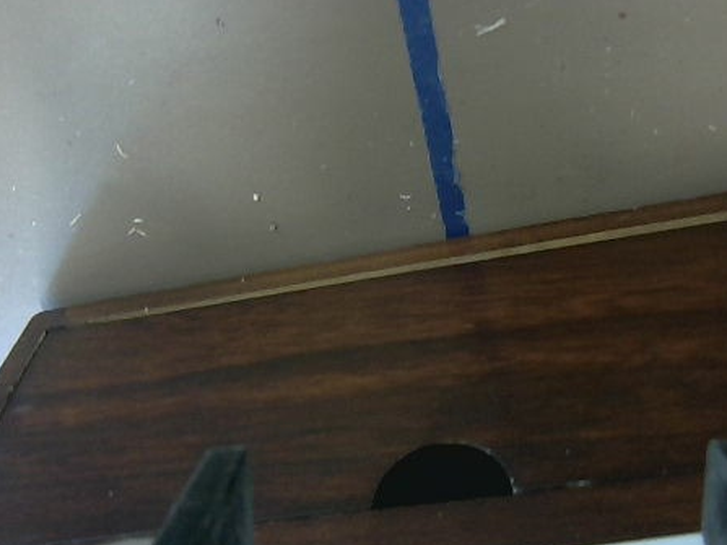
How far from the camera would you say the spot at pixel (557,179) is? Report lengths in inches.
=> Roughly 10.8in.
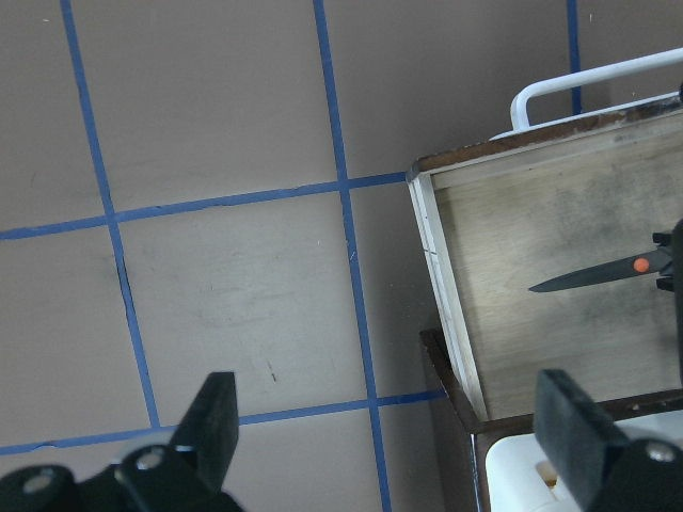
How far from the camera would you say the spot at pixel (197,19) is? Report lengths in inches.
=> Roughly 18.9in.
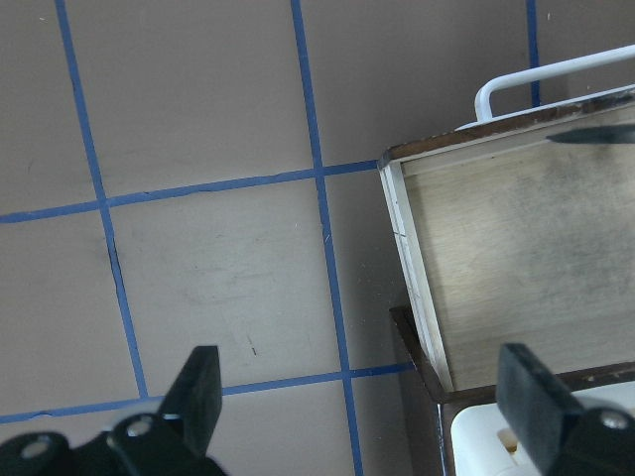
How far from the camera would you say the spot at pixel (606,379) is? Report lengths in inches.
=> Roughly 12.4in.
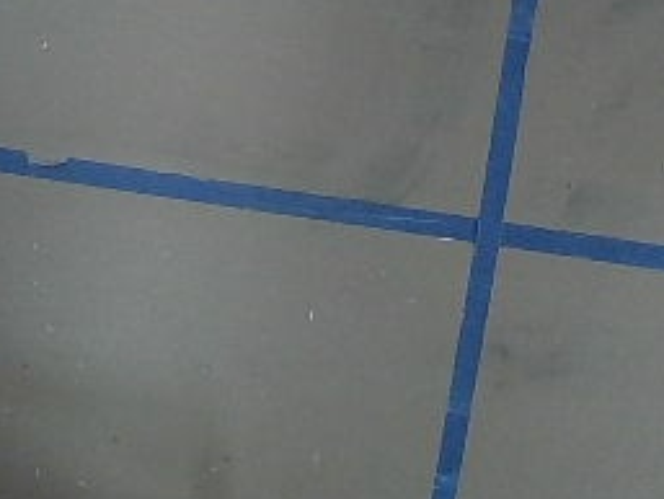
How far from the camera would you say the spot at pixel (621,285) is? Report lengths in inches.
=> Roughly 19.1in.
